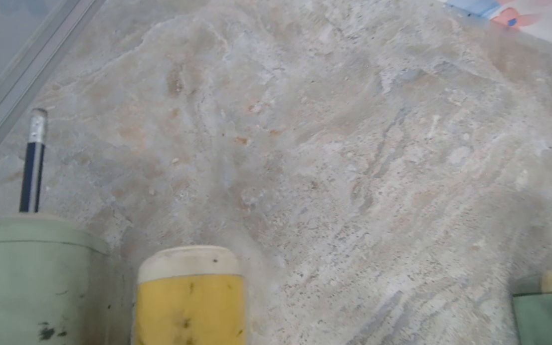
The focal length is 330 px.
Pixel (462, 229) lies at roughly 9.5 inches from the camera.
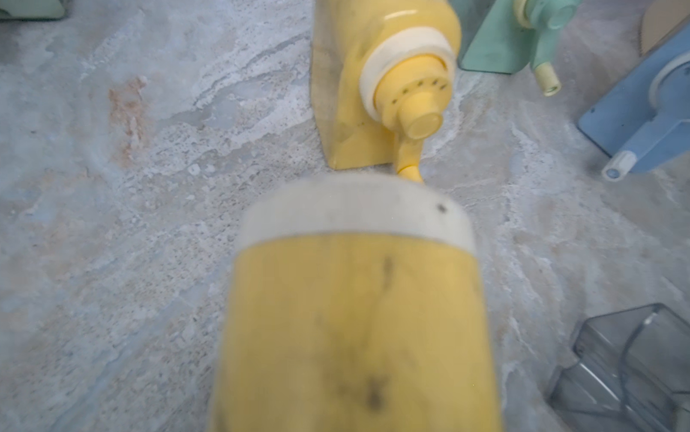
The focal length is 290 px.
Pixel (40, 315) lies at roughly 4.5 inches from the camera.
